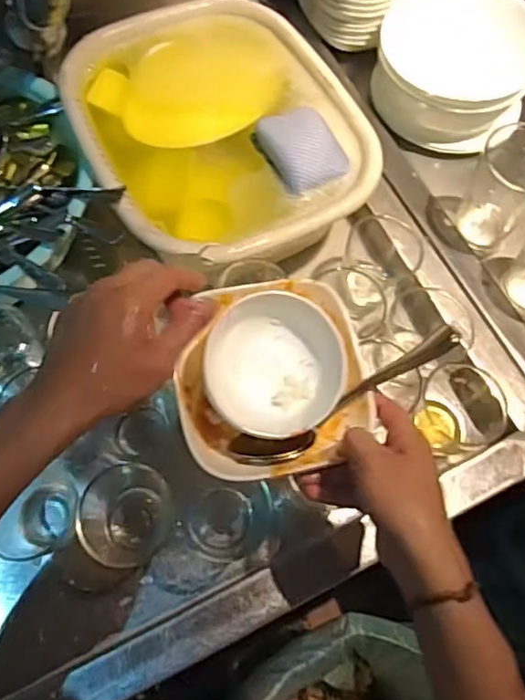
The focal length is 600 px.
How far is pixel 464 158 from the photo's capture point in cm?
73.0

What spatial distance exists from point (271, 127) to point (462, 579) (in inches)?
17.92

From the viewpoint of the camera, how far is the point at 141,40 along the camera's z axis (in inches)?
25.84

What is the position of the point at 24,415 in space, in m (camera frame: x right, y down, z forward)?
(-0.144, 0.039, 0.362)

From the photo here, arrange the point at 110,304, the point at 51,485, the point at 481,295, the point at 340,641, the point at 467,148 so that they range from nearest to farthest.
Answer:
1. the point at 110,304
2. the point at 51,485
3. the point at 481,295
4. the point at 467,148
5. the point at 340,641

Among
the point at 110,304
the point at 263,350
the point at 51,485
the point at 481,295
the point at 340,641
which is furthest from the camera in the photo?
the point at 340,641

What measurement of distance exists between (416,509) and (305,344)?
153 mm

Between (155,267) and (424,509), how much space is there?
0.239m

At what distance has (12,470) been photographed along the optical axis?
0.351 metres

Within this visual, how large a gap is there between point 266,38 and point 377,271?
0.999ft

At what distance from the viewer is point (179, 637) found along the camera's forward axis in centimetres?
51.7

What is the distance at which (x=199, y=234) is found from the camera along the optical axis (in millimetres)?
593

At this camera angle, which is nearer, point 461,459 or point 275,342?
point 275,342

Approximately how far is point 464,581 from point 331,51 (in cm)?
66.8

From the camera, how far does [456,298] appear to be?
64.9 centimetres

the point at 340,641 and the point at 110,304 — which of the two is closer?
the point at 110,304

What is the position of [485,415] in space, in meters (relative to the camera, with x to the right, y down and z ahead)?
(0.210, 0.059, 0.583)

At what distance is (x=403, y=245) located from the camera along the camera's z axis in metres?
0.655

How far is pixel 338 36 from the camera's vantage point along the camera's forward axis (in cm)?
74.7

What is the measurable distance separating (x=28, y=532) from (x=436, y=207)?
1.803ft

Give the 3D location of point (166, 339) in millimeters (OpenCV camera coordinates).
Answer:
(-63, -7, 389)

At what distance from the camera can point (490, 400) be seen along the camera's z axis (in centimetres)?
57.7
